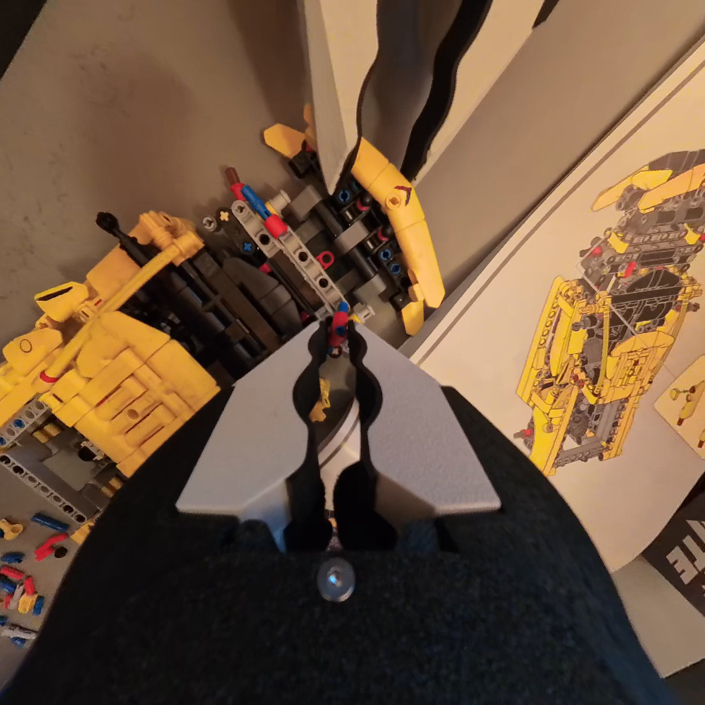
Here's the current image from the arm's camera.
distance from camera to the red-and-blue pin located at <339, 321>, in meters?
Answer: 0.145
Is the spot at pixel <454, 57> more remote from the camera than the spot at pixel <549, 365>?
Answer: No
If I drew a straight line from the spot at pixel <92, 438> to the red-and-blue pin located at <339, 321>, how long would it be, in meters?
Answer: 0.116
